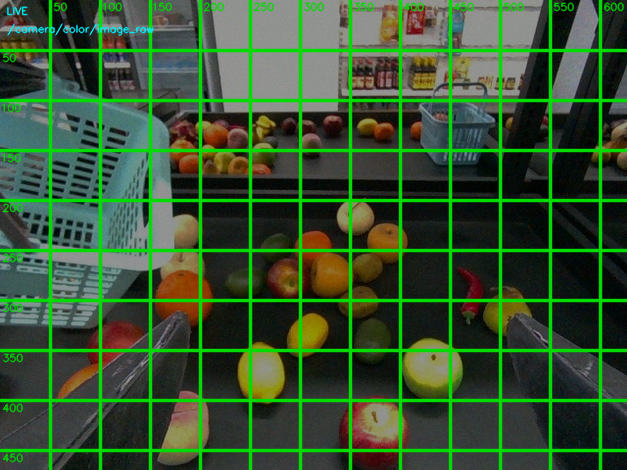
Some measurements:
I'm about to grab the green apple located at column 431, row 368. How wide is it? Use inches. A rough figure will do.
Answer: Roughly 3 inches.
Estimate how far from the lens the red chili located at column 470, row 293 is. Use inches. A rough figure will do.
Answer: I'd estimate 29 inches.
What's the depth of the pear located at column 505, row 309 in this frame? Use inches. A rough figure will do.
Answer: Maybe 26 inches.
